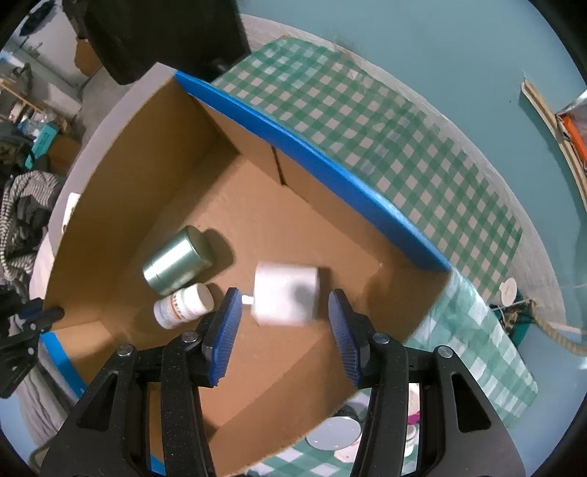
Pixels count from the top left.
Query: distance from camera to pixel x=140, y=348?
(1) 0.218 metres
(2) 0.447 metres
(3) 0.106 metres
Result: (1) 0.218 metres
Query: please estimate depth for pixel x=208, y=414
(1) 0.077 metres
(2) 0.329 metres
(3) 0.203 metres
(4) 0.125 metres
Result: (3) 0.203 metres
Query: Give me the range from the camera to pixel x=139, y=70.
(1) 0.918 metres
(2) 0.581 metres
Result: (2) 0.581 metres
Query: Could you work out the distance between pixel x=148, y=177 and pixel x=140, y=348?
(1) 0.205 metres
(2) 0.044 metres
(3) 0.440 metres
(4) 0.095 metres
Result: (1) 0.205 metres
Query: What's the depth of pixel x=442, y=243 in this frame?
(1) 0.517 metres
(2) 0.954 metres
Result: (1) 0.517 metres
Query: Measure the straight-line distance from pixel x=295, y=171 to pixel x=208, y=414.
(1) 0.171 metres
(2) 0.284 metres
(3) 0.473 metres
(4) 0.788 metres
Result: (2) 0.284 metres
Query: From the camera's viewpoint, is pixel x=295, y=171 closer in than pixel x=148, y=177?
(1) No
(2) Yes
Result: (2) Yes
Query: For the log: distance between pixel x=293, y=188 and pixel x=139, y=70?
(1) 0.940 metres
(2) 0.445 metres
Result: (1) 0.940 metres
